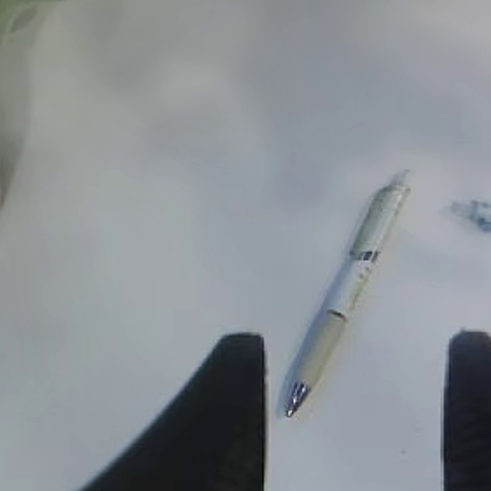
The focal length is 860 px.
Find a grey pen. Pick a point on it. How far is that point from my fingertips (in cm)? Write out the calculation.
Where the fingertips would meet: at (357, 395), depth ≈ 12.0 cm
Grey pen: at (327, 332), depth ≈ 42.8 cm
Forward = object depth - fingertip depth = 42.8 - 12.0 = 30.8 cm
Right of the fingertips ≈ -0.9 cm
Down from the fingertips ≈ 5.0 cm
Straight-line distance = sqrt(forward^2 + right^2 + down^2) = sqrt(30.8^2 + (-0.9)^2 + 5.0^2) = 31.2 cm
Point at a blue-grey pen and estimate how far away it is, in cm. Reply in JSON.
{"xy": [490, 215], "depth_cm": 48.2}
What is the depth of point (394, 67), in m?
0.512
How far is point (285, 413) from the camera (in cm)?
41.7
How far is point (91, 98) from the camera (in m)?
0.459
